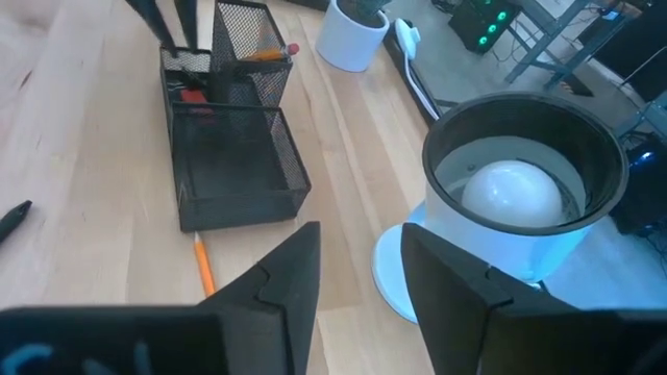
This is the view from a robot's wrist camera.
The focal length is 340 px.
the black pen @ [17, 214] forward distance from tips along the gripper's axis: 4.8 in
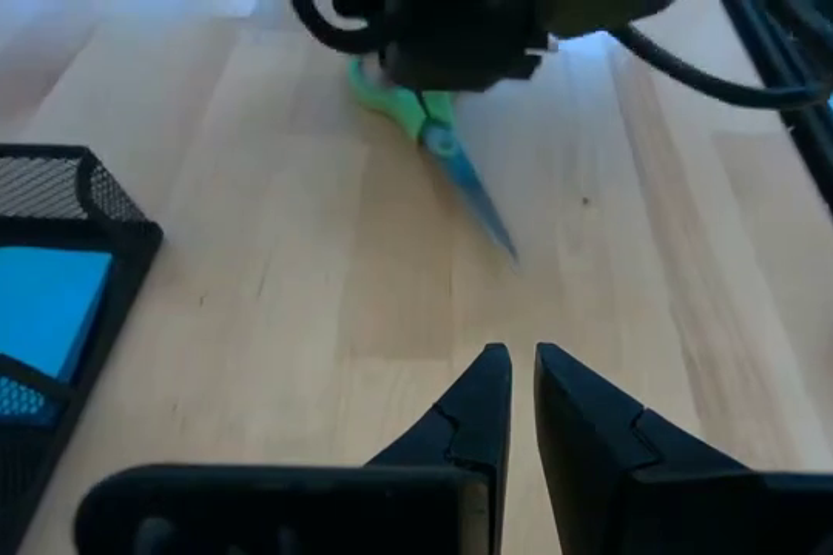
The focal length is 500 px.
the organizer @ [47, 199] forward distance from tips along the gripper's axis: 4.3 in
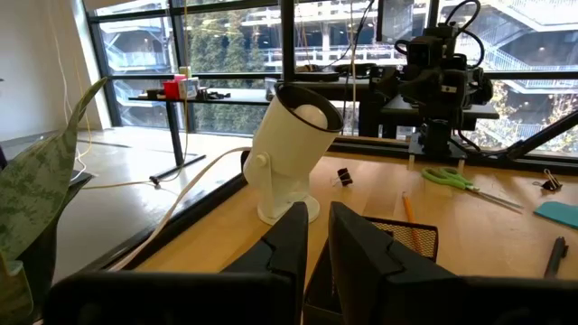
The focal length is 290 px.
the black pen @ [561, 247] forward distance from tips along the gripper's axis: 8.3 in
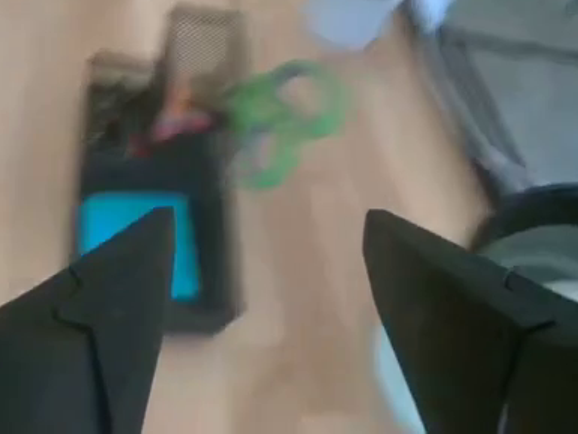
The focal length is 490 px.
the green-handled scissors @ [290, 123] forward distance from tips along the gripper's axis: 13.7 in
